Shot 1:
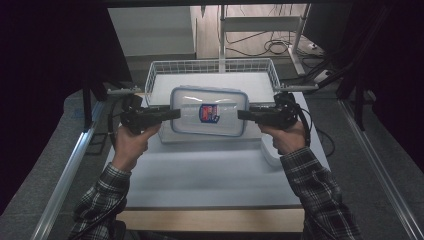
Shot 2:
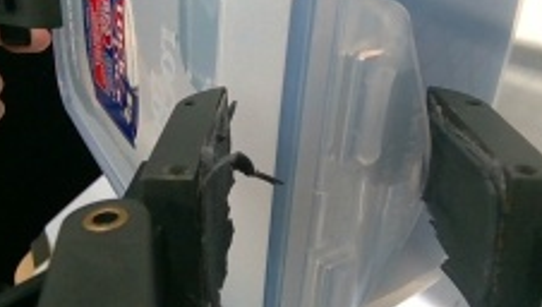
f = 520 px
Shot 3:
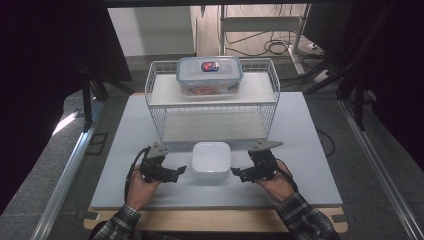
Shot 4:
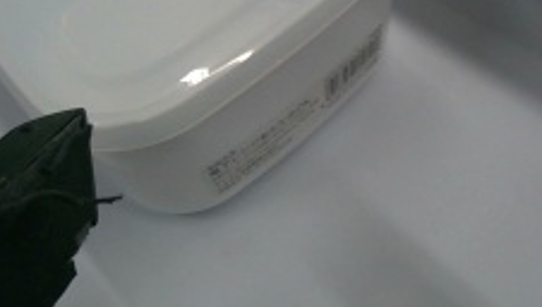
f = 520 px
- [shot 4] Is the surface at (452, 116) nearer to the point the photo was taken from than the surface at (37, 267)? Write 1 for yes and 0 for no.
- 0
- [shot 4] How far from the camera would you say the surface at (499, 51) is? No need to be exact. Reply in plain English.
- I'd estimate 180 mm.
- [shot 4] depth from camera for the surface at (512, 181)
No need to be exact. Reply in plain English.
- Looks like 158 mm.
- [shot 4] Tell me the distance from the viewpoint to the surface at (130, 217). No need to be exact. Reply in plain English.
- Estimated at 172 mm.
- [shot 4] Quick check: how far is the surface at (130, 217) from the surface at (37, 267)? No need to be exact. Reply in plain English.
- Around 99 mm, point to point.
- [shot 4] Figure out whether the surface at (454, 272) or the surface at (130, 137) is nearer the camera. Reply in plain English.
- The surface at (130, 137) is in front.
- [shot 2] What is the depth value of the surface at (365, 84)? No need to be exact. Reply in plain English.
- Roughly 87 mm from the viewpoint.
